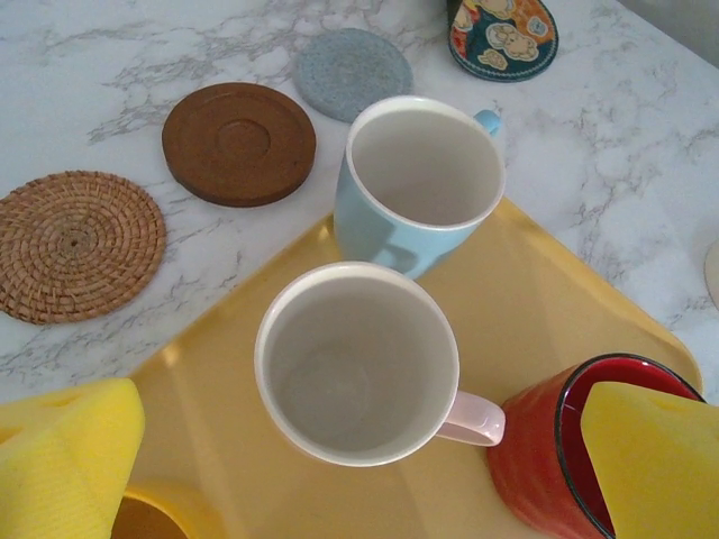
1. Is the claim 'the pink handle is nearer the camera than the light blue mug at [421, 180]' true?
yes
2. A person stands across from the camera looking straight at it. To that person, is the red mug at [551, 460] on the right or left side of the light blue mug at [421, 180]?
left
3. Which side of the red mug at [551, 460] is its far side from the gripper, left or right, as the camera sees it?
right
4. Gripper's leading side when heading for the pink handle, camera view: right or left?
right
